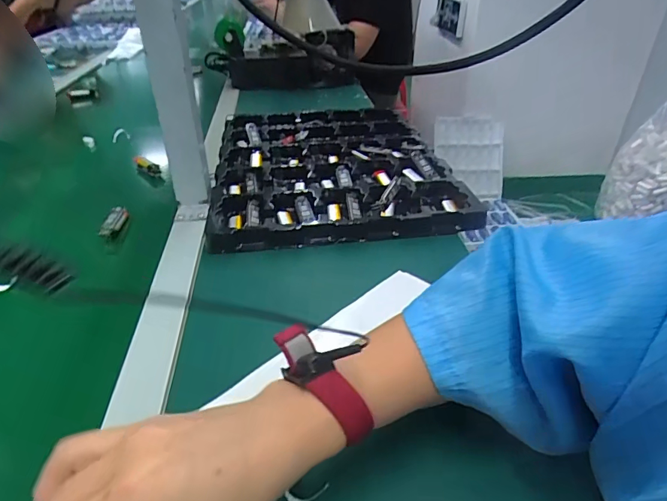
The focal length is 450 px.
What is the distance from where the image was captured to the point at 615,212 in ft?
5.892

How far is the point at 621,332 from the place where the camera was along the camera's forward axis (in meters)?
0.223

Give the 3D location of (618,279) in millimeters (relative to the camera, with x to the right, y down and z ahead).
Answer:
(148, 15, 234)

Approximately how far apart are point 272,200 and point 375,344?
33.8cm

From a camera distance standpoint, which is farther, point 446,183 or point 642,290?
point 446,183

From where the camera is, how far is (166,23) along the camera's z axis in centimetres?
46.7

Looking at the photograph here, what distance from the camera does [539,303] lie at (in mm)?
254

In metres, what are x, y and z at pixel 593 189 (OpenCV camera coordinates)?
(1.314, -0.308, 2.274)

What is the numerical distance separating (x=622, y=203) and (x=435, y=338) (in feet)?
5.930

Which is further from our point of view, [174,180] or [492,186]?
[492,186]

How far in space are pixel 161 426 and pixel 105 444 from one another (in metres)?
0.031

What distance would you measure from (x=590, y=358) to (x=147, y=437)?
0.224m

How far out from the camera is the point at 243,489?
216 millimetres

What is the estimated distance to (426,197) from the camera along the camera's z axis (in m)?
0.584

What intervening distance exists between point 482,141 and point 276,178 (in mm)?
1615

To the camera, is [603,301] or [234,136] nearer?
[603,301]

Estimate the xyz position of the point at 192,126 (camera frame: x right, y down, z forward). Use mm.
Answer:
(-173, -152, 551)

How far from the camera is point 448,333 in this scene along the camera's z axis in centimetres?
27.6

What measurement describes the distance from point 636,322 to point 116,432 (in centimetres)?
26.7

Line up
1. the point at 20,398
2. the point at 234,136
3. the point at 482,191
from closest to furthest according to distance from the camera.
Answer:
the point at 234,136 < the point at 20,398 < the point at 482,191

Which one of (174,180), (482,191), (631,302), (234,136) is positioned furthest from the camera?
(482,191)

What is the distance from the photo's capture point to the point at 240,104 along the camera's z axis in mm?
1106

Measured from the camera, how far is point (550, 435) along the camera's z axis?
28.1cm
